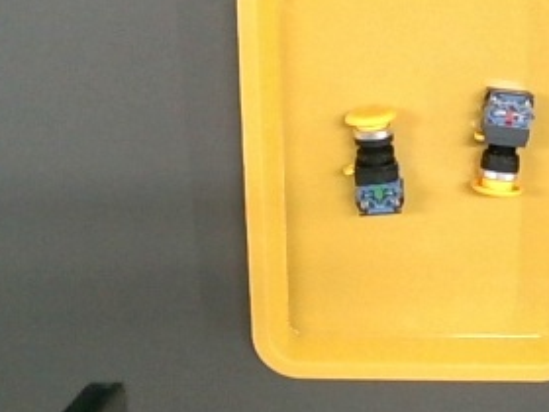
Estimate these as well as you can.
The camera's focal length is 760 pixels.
1. depth from camera for pixel [336, 203]
[A] 36.8 centimeters [B] 60.3 centimeters [C] 13.7 centimeters [D] 22.5 centimeters
[B] 60.3 centimeters
2. Give me the range from the camera to pixel [77, 148].
[A] 30.0 centimeters [B] 63.0 centimeters
[B] 63.0 centimeters
3. Tell me whether pixel [477, 0] is closer to the camera than pixel [40, 177].
[A] No [B] Yes
[B] Yes
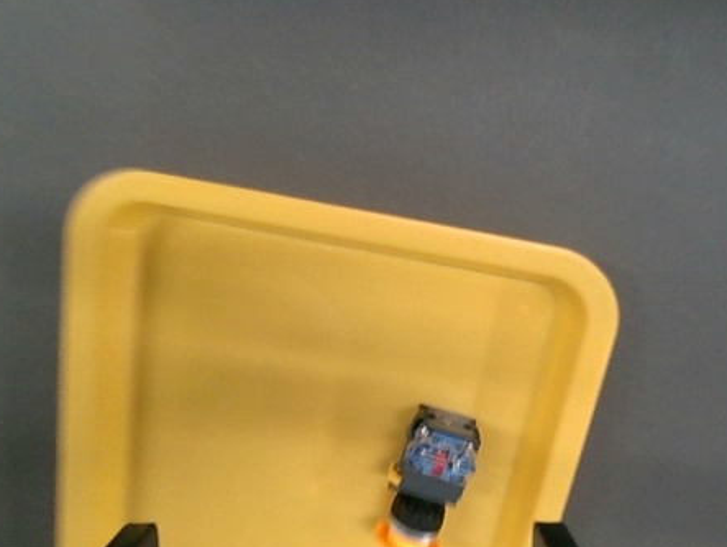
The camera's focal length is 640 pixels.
4. depth from camera for pixel [640, 278]
[A] 18.0 centimeters [B] 31.7 centimeters
[B] 31.7 centimeters
5. Give me the range from the camera to pixel [672, 372].
[A] 64.7 centimeters [B] 32.5 centimeters
[B] 32.5 centimeters
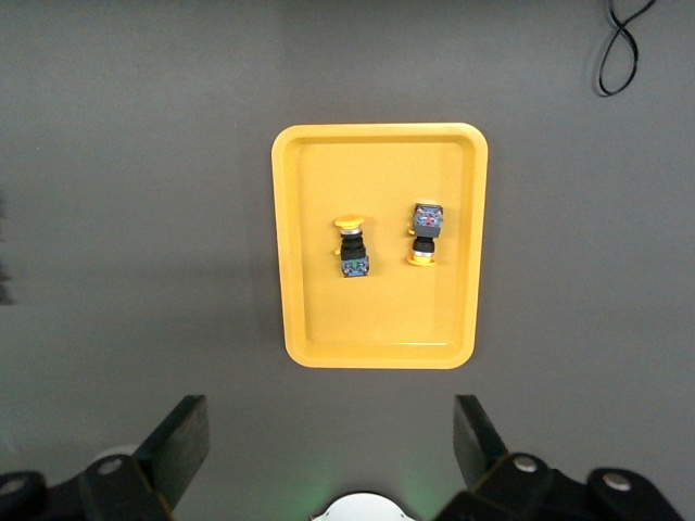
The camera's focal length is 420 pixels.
6. depth from camera for pixel [27, 100]
[A] 120.5 centimeters [B] 55.1 centimeters
[B] 55.1 centimeters
7. Give me the range from the camera to pixel [401, 338].
[A] 61.5 centimeters [B] 35.7 centimeters
[A] 61.5 centimeters
